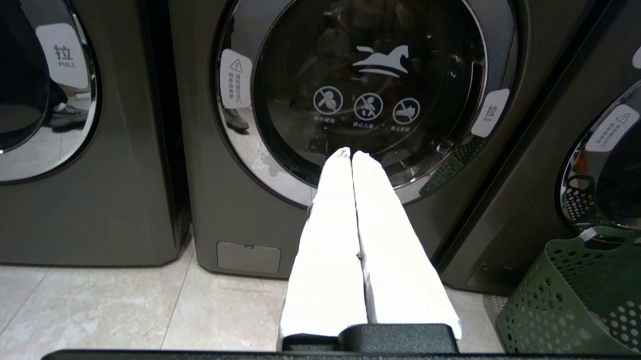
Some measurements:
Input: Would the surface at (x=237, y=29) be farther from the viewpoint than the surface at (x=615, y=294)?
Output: No.
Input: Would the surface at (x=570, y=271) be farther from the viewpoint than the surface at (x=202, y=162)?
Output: Yes.
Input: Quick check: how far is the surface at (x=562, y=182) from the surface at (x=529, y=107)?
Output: 19.5 centimetres.
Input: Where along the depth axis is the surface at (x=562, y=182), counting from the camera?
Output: 70.9 centimetres.
